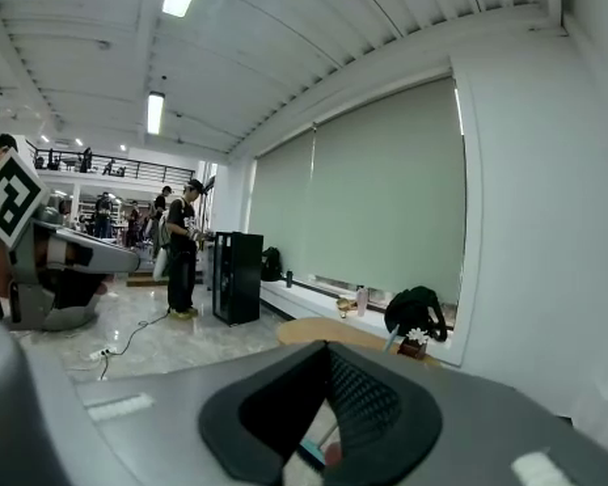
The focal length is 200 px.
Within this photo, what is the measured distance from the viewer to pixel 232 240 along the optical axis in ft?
6.752

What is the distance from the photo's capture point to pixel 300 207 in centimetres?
254.3

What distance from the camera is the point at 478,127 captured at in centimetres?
86.9

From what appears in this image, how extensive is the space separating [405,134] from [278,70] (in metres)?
1.565

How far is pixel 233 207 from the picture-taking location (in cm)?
391.9

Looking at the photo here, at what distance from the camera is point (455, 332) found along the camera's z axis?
3.135ft

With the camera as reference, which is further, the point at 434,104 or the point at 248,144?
the point at 248,144

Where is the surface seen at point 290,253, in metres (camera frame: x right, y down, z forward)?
(-0.187, 0.141, 2.675)

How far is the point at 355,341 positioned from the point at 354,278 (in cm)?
86.1

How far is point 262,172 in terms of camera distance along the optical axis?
11.262 ft

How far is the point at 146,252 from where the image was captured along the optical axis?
380.7 cm

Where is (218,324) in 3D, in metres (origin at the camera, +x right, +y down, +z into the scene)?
(-0.999, 0.920, 2.117)

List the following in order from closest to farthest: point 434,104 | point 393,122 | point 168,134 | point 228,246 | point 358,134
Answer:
1. point 434,104
2. point 393,122
3. point 358,134
4. point 228,246
5. point 168,134

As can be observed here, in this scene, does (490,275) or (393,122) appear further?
(393,122)

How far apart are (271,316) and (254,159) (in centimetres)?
292.0

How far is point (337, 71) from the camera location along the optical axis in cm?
173.3

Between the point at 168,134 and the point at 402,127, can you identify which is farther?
the point at 168,134

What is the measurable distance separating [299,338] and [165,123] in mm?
3947

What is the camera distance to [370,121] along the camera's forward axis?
1763mm

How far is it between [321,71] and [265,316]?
2.993 meters

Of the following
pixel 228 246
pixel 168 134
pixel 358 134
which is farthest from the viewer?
pixel 168 134

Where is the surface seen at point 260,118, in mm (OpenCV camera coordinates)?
(-737, -1979, 2874)

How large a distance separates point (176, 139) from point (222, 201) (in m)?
1.663
